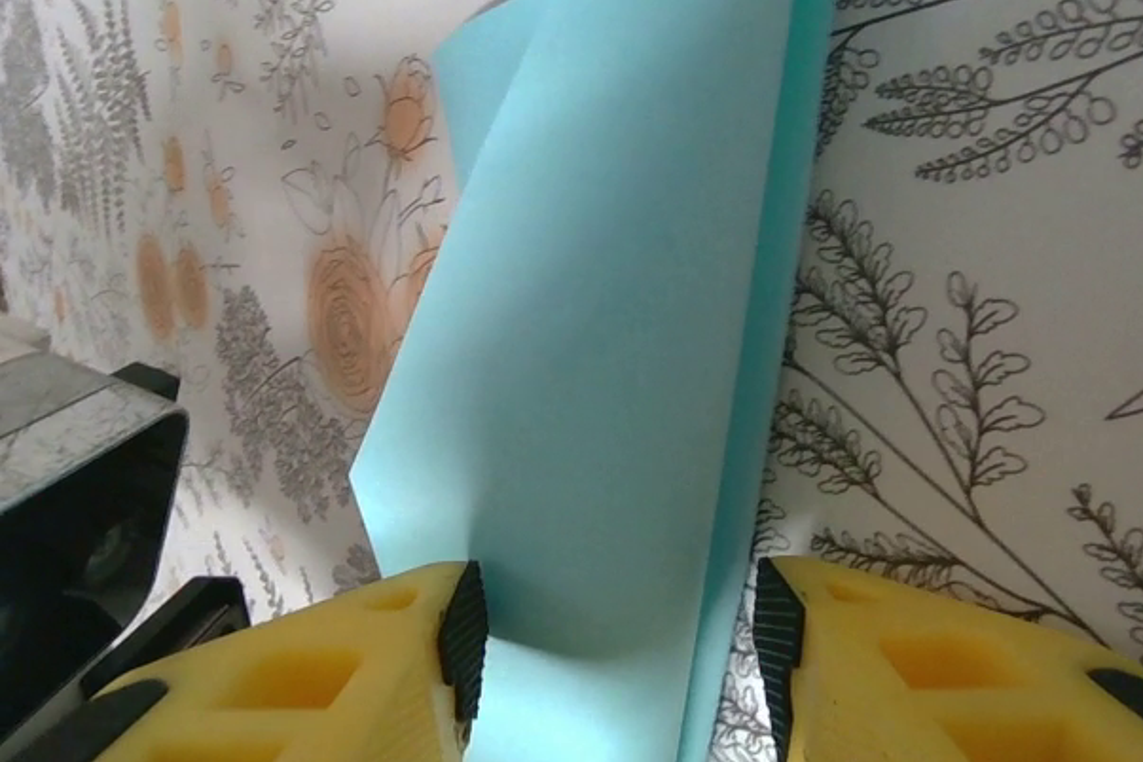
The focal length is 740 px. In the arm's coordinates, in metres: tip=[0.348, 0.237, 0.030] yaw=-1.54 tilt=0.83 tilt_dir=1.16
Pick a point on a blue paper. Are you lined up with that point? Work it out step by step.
Blue paper: pixel (565, 419)
Where the gripper would land if it went straight down: (637, 583)
Error right in the image ≈ -0.007 m
Error up in the image ≈ 0.021 m
Image right, in the arm's axes = (cos(yaw), sin(yaw)) = (cos(-1.54), sin(-1.54)) = (0.031, -1.000)
Image up, in the arm's axes = (-sin(yaw), cos(yaw)) = (1.000, 0.031)
Move = error right × image right + error up × image up = -0.007 × (0.031, -1.000) + 0.021 × (1.000, 0.031) = (0.021, 0.008) m
Goal = tip + move = (0.348, 0.237) + (0.021, 0.008) = (0.369, 0.245) m
Distance to move = √(0.021² + 0.008²) = 0.022 m
Lined up (within 0.02 m)? 0.022 ≥ 0.02, so no
